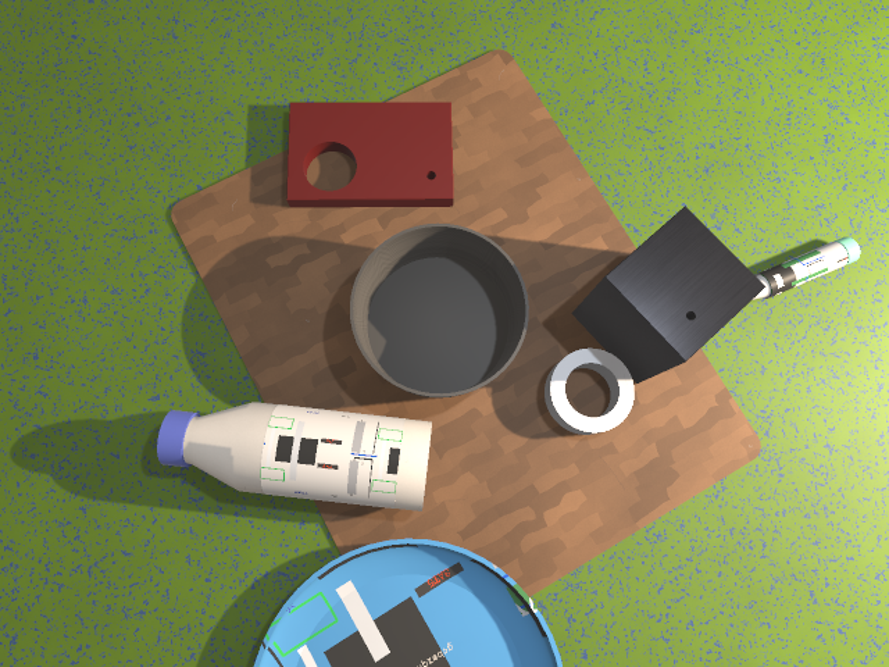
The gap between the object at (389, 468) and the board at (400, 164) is 0.128 m.
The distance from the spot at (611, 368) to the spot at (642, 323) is 0.054 m.
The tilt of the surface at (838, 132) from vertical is 90 degrees.
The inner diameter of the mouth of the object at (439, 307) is 0.095 m.
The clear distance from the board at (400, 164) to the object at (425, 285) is 0.034 m.
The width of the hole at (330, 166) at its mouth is 0.034 m.
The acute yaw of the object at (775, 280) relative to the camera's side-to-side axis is 23 degrees.
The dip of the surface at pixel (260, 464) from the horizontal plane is 23 degrees.
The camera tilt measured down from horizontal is 77 degrees.
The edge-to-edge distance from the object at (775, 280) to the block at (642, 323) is 0.008 m.
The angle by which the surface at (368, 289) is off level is 83 degrees.
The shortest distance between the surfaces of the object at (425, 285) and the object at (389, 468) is 0.013 m.
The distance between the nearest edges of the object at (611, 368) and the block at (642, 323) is 0.004 m.
